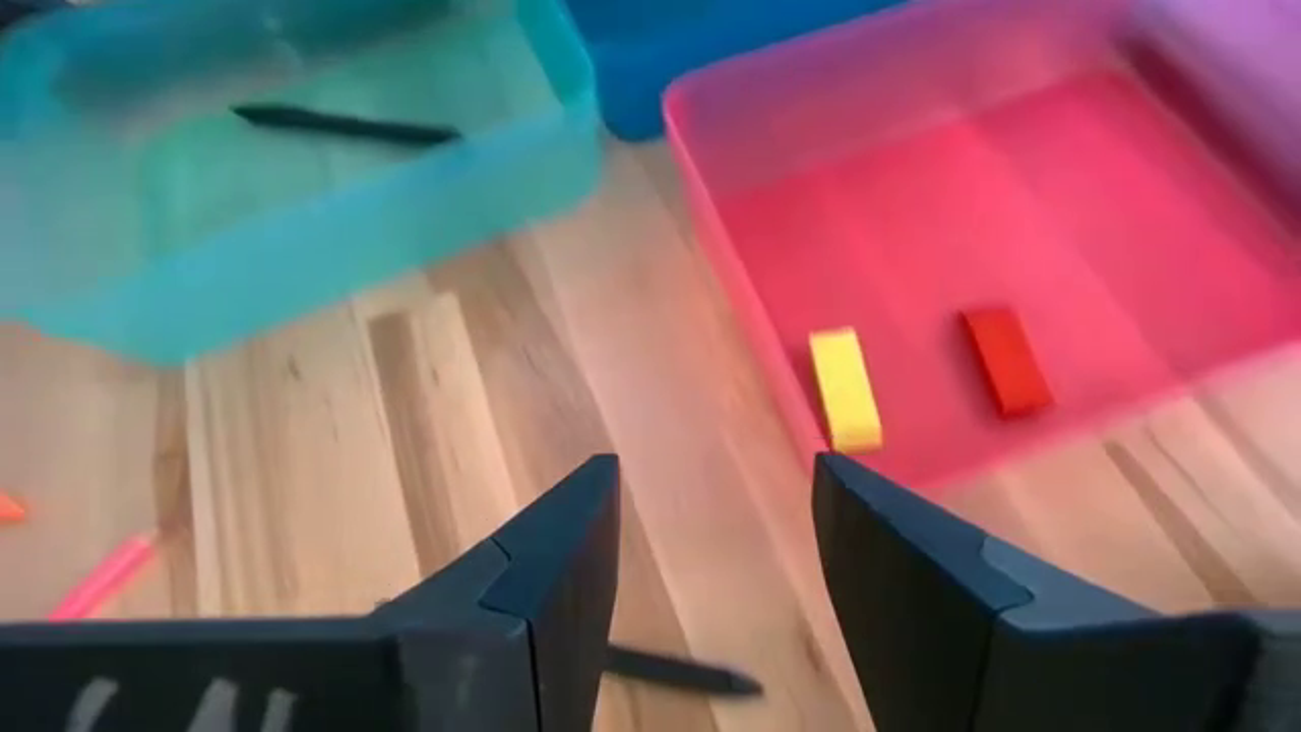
> Camera-wise, the pale teal translucent bin or the yellow eraser block at (848, 391), which is closer?
[A] the yellow eraser block [B] the pale teal translucent bin
[A]
> What's the minimum gripper opening that fits around the red eraser block at (1005, 360)?
2.3 centimeters
> Hey, which is nearer the camera, the dark pen or the red eraser block at (1005, 360)?
[A] the red eraser block [B] the dark pen
[A]
